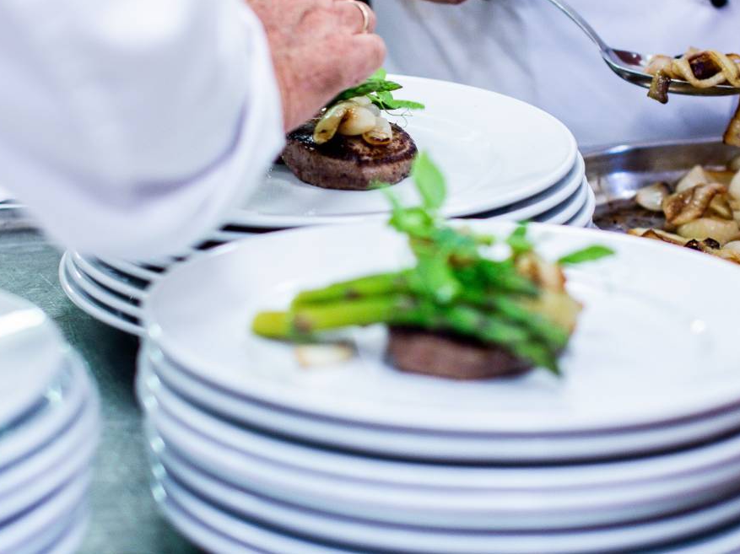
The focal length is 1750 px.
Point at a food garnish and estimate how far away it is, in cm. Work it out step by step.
Position in the image: (449, 287)
Opposite edges: (253, 318), (607, 254)
Span in pixels = √((607 - 253)² + (318 - 254)²) = 360 px
Physical span ≈ 14.9 cm
Depth = focal length × physical span / span in pixels = 1750 × 14.9 / 360 = 72.4 cm
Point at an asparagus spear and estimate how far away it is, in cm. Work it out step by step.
Position in the image: (353, 289)
Opposite edges: (288, 304), (405, 279)
Span in pixels = √((405 - 288)² + (304 - 279)²) = 120 px
Physical span ≈ 5.0 cm
Depth = focal length × physical span / span in pixels = 1750 × 5.0 / 120 = 72.9 cm
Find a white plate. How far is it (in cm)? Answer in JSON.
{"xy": [614, 343], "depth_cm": 74.3}
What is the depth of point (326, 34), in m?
0.906
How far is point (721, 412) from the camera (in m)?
0.656
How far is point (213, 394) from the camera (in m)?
0.669
